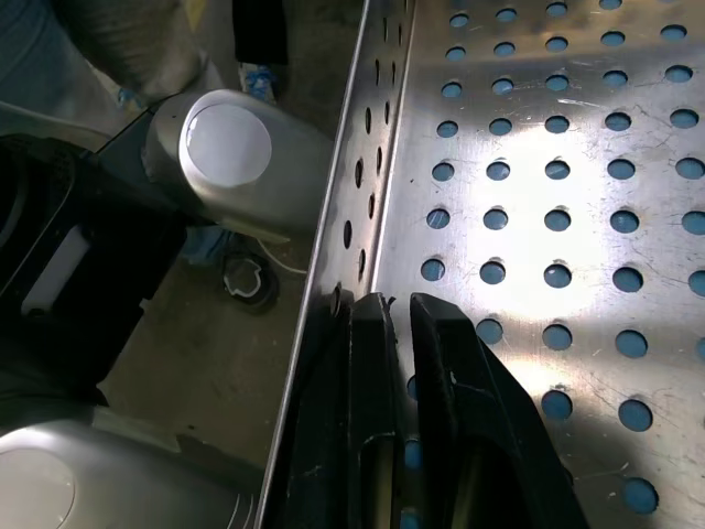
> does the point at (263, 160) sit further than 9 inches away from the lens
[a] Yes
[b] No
[a]
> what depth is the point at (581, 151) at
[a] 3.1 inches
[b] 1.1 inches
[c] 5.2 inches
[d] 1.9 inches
[c]
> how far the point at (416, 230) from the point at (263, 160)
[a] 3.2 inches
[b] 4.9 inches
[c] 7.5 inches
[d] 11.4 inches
[c]
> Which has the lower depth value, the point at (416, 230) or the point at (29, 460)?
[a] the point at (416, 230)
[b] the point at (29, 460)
[a]
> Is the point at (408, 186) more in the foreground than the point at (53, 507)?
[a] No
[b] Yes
[b]
